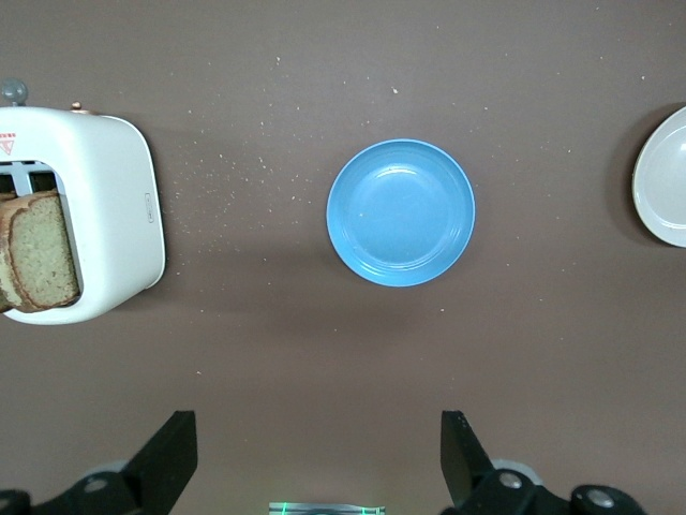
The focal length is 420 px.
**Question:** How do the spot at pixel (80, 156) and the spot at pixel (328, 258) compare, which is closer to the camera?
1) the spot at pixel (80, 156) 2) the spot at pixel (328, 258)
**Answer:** 1

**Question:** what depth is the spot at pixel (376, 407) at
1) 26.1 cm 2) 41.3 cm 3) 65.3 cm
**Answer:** 3

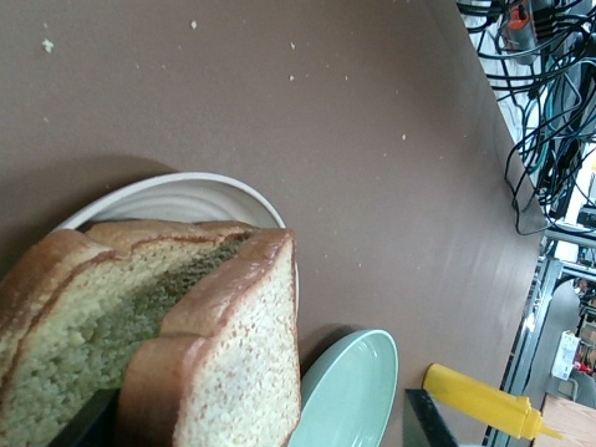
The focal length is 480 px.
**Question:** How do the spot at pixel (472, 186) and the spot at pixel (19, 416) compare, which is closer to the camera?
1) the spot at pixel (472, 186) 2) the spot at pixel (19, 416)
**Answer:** 2

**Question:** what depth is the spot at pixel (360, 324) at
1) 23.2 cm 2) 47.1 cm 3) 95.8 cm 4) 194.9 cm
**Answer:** 2

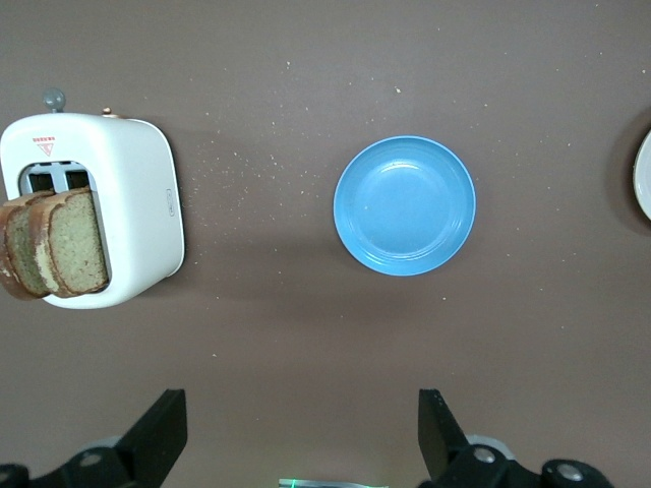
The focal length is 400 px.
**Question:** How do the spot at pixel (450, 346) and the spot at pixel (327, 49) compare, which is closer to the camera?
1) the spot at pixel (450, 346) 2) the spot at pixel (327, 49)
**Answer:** 2

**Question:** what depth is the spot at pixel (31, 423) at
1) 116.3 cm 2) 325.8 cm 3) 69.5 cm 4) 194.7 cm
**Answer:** 3

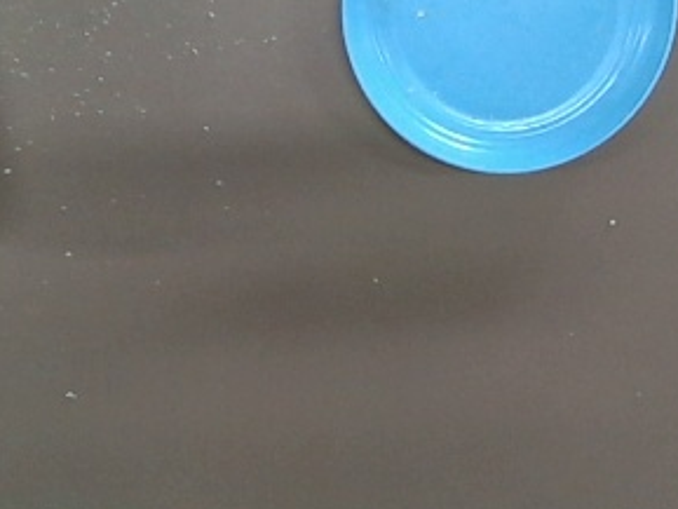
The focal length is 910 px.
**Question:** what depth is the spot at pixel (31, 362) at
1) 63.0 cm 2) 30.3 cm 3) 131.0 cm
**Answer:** 1

